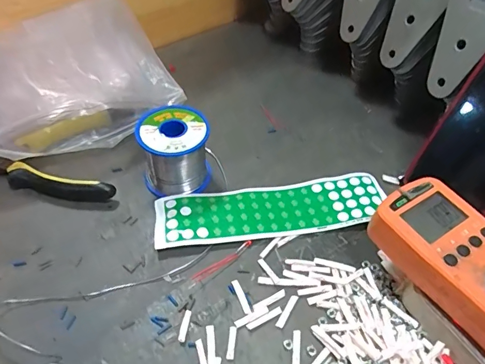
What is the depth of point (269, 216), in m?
0.384
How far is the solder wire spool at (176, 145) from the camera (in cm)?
39.2
